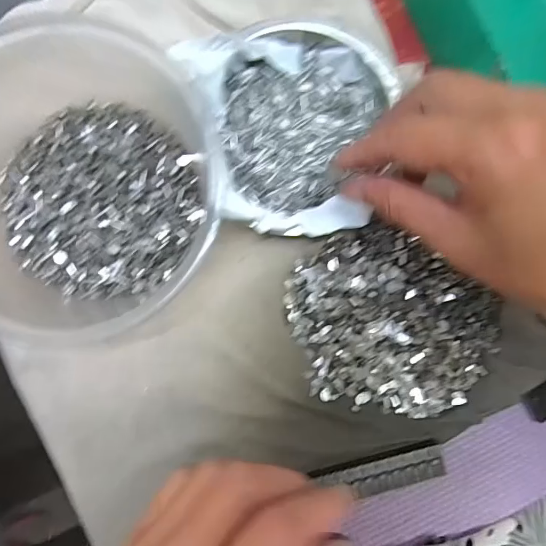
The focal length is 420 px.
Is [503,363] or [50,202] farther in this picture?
[503,363]

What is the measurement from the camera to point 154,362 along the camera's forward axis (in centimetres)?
24.1

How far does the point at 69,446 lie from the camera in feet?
0.801

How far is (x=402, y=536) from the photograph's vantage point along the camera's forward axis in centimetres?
24.9

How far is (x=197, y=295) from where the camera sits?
0.803ft

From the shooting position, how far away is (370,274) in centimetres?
24.3

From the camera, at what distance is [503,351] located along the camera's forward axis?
0.830 feet

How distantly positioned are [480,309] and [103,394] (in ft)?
0.736

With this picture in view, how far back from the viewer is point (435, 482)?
9.90 inches

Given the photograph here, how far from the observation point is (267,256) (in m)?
0.252

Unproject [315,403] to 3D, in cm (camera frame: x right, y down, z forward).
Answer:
(2.5, 7.7, 24.7)

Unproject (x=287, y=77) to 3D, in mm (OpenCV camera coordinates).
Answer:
(9, -119, 255)

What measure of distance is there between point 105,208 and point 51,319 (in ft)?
0.242

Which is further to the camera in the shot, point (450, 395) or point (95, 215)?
point (450, 395)

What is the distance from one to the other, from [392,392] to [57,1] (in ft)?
1.005

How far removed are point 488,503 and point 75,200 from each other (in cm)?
29.1

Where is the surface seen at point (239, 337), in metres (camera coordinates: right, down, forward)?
(-0.020, 0.038, 0.246)

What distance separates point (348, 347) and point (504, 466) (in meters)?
0.121

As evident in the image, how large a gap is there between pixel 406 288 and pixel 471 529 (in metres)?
0.149

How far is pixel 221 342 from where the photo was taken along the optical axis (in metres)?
0.245

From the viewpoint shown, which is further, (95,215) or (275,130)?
(275,130)
